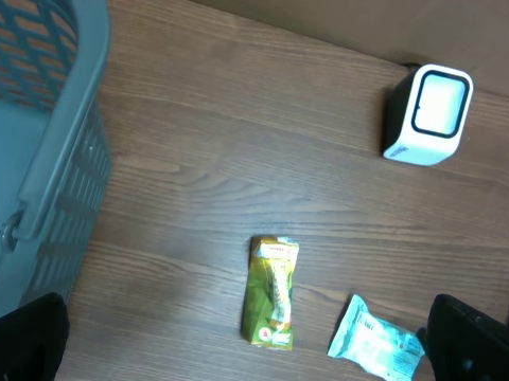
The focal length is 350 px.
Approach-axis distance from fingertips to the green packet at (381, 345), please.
9.6 in.
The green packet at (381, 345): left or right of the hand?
Right.
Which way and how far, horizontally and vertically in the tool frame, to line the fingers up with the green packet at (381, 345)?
Right: 7.2 in and down: 12.1 in.
